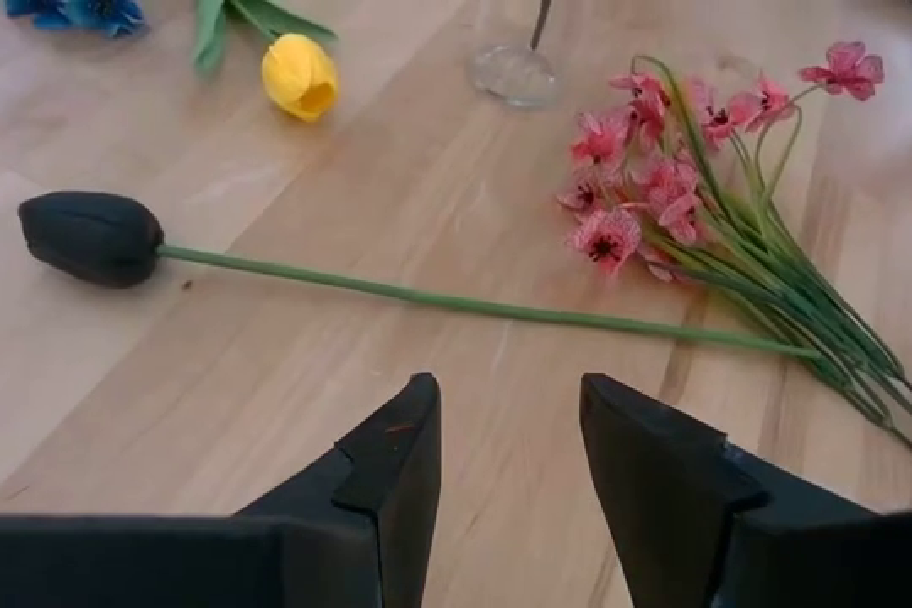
How far is the dark bud laterally from where the fingertips are?
[a] left: 14cm [b] right: 14cm
[a] left: 14cm
How far ahead, along the approach direction, is the yellow flower from the gripper fingers?
[a] 17cm [b] 35cm [c] 74cm
[a] 17cm
The dark bud — how far ahead of the fingertips along the approach axis?
[a] 9cm [b] 5cm [c] 3cm
[a] 9cm
Would the gripper have to move left or right to meet the yellow flower?
[a] right [b] left
[b] left
